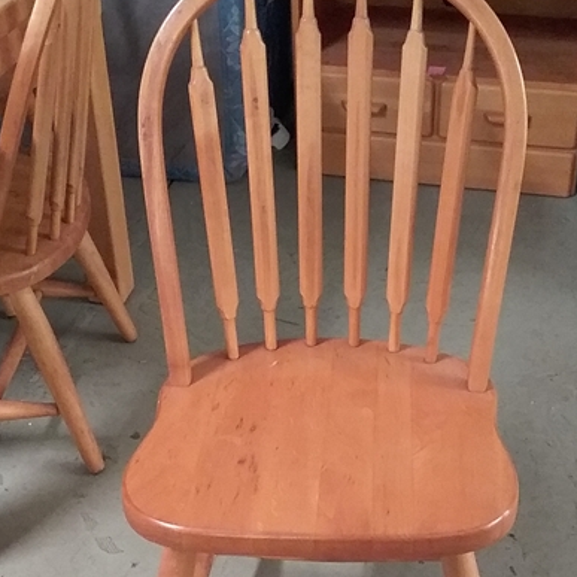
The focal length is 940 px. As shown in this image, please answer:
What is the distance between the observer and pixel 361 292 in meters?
1.19

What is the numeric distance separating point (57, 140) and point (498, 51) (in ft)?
2.19

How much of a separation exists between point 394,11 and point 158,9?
722 mm

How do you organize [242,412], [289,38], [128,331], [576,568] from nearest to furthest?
[242,412], [576,568], [128,331], [289,38]

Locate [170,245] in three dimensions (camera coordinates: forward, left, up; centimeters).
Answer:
(113, 14, 5)

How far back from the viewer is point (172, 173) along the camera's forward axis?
2.45m

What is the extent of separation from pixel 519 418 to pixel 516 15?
131cm

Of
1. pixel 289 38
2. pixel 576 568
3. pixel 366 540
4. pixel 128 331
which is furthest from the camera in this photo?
pixel 289 38

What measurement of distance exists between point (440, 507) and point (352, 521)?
96 millimetres

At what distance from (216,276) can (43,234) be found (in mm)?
398

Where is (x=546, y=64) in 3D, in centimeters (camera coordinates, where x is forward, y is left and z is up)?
(226, -62, 54)

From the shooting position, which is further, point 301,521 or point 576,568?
point 576,568

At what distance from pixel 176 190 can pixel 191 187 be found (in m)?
0.04

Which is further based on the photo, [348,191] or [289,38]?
[289,38]

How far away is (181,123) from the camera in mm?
2344

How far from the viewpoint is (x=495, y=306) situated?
1.11m

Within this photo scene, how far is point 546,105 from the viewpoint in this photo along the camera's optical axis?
219 cm

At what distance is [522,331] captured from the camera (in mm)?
1914

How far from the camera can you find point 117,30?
87.8 inches

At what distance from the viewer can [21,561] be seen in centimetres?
149

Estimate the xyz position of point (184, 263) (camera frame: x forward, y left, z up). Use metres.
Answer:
(2.18, 0.24, 0.06)

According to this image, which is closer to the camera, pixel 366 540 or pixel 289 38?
pixel 366 540

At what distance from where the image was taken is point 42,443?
171cm
